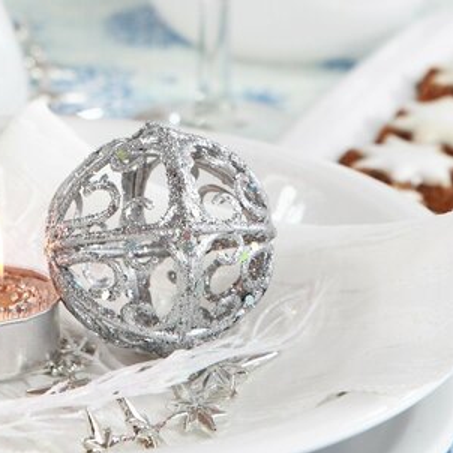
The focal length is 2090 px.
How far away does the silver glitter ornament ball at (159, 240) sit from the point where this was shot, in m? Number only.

0.485

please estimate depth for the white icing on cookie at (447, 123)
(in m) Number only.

0.732

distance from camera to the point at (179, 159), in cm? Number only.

49.0

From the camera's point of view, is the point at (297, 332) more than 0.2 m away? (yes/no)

Yes

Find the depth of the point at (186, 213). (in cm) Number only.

48.6

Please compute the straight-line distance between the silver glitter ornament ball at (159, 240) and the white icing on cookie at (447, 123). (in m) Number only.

0.272

